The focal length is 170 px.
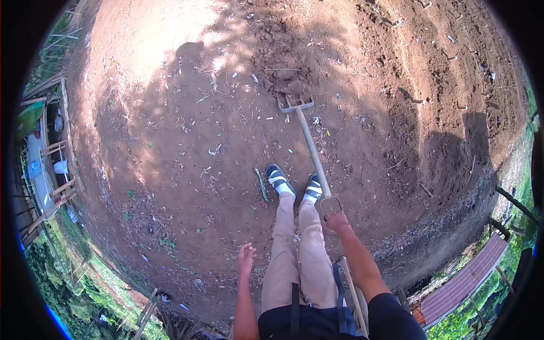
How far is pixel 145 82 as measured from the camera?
34.38 inches

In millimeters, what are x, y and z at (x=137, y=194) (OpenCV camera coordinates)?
(-1296, 215, 1195)

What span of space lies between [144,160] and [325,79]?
138.9 centimetres

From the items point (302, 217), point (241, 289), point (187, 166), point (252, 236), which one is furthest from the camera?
point (252, 236)

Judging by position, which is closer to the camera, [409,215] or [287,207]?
[287,207]

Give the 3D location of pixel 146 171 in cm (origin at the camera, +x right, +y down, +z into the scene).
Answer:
(-105.6, 0.4, 108.8)

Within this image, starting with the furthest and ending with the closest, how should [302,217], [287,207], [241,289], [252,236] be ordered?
[252,236]
[287,207]
[302,217]
[241,289]

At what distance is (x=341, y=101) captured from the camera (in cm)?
89.6

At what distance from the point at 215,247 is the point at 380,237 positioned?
1.451m

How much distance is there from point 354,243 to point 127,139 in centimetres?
171.1

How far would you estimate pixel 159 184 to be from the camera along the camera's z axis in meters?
1.116

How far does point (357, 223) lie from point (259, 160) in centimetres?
85.1

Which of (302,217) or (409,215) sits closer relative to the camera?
(302,217)

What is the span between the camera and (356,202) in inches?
42.59

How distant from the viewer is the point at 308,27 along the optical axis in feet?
2.541

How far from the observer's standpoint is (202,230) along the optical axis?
49.97 inches

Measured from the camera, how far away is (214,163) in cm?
109.5

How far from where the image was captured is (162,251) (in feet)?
4.586

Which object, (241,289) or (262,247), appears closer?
(241,289)

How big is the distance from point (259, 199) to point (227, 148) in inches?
16.20

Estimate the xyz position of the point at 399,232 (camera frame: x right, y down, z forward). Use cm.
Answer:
(114.8, 57.8, 128.3)

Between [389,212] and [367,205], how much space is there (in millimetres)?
218

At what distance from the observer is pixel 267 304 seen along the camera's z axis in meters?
0.460
